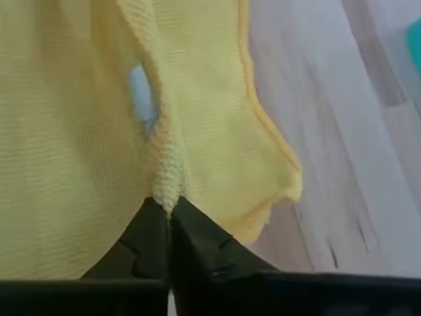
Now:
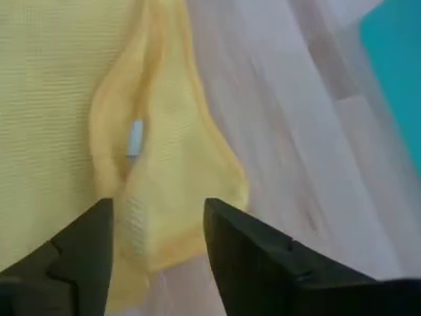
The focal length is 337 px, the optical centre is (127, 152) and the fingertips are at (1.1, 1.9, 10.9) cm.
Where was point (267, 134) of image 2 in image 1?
[319, 136]
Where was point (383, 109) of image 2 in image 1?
out of view
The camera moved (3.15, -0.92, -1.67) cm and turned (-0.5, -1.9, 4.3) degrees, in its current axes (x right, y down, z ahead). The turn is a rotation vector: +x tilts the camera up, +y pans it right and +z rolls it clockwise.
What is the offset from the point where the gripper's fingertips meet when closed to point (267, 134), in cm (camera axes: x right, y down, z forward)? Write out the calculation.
In image 1: (319, 136)
Lens distortion: small
Without the rotation = (319, 136) rotated by (0.5, 1.9, -4.3) degrees = (332, 118)
Parallax in x = 332 − 267 = 65 px
Pixels from centre = 332 − 127 = 205 px
Depth = (focal length × move right − pixels from centre × move ahead) ÷ parallax = (337 × 3.15 − 205 × (-1.67)) ÷ 65 = (1061.55 − (-342.35)) ÷ 65 = 1403.9 ÷ 65 = 21.6 cm
Right of the camera = (x − centre x) × depth ÷ focal length = (267 − 127) × 21.6 ÷ 337 = 9.0 cm
Down from the camera = (y − centre y) × depth ÷ focal length = (134 − 152) × 21.6 ÷ 337 = -1.2 cm
From the fingertips = (right, down, depth) − fingertips = (9.0, -1.2, 21.6) − (1.1, 1.9, 10.9) = (7.9, -3.1, 10.7) cm
Between the fingers? no
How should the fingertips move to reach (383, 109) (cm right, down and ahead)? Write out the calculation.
In image 1: out of view, so can't triangulate
Depth ≈ 24.7 cm
Right of the camera ≈ 19.0 cm
Down from the camera ≈ -3.2 cm
From the fingertips = (right, down, depth) − fingertips = (19.0, -3.2, 24.7) − (1.1, 1.9, 10.9) = (17.9, -5.1, 13.8) cm
Between the fingers? no
